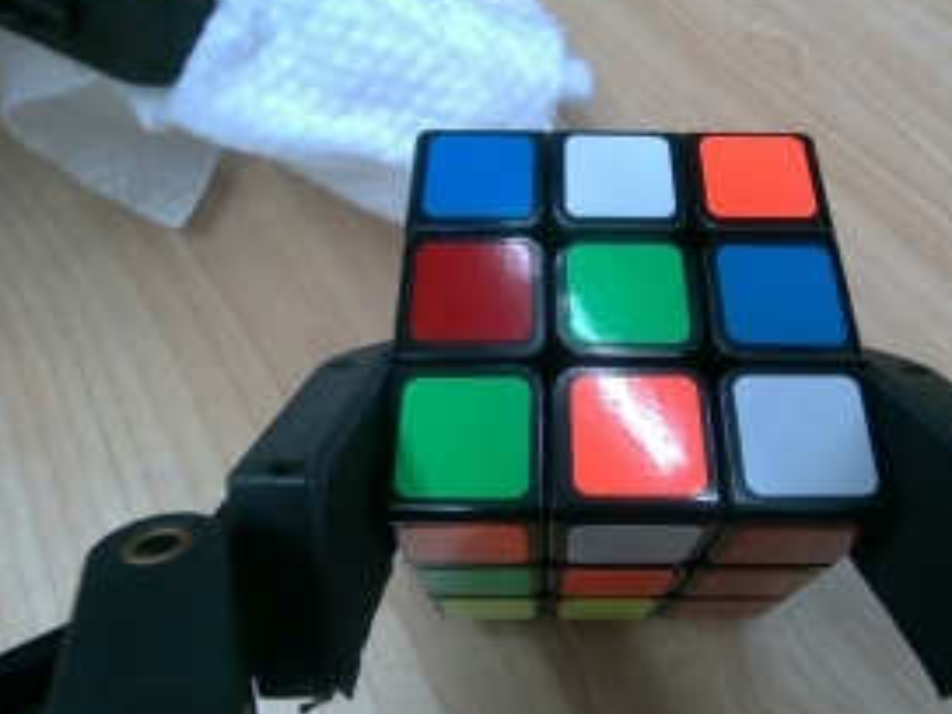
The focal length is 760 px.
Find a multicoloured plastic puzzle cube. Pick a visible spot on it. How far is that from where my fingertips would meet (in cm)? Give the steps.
Where the fingertips would meet: pixel (601, 411), depth ≈ 11.2 cm
Multicoloured plastic puzzle cube: pixel (624, 299), depth ≈ 8.2 cm
Ahead = object depth - fingertip depth = 8.2 - 11.2 = -3.0 cm
Right of the fingertips ≈ 0.0 cm
Down from the fingertips ≈ -1.4 cm
Distance = sqrt(ahead^2 + right^2 + down^2) = sqrt((-3.0)^2 + 0.0^2 + (-1.4)^2) = 3.3 cm
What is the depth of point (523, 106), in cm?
13.4
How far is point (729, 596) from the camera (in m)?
0.099
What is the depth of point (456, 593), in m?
0.098
